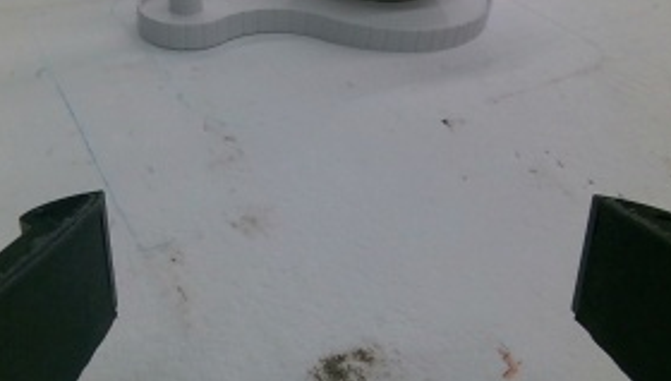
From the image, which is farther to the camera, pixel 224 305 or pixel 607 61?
pixel 607 61

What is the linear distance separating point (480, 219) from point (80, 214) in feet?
0.61

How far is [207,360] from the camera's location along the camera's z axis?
0.17 meters

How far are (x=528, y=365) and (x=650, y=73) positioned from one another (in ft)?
0.93

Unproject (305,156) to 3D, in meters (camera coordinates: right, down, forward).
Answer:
(-0.015, -0.016, 0.250)

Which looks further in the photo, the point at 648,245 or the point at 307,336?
the point at 307,336

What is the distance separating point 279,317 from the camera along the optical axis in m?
0.18

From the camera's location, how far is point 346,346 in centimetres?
17.7

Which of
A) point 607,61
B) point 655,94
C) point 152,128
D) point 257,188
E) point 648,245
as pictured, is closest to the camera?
point 648,245

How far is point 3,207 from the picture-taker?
7.85 inches

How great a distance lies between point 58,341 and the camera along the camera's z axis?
7.2cm

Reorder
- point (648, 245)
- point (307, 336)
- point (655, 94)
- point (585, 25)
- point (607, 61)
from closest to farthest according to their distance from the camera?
point (648, 245) → point (307, 336) → point (655, 94) → point (607, 61) → point (585, 25)

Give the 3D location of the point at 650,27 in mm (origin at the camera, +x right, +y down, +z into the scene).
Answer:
(253, -132, 440)

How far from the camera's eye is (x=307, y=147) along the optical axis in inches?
10.11

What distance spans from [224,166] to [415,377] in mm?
124

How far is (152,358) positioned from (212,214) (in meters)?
0.07

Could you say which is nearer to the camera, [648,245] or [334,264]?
[648,245]

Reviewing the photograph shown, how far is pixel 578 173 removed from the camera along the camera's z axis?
27.1 centimetres

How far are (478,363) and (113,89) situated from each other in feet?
0.72

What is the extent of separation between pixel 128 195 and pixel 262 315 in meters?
0.08

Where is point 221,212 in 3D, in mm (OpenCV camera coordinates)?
(-48, 9, 215)

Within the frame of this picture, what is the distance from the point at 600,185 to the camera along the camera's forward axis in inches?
10.47

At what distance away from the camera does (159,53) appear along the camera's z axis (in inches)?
12.00
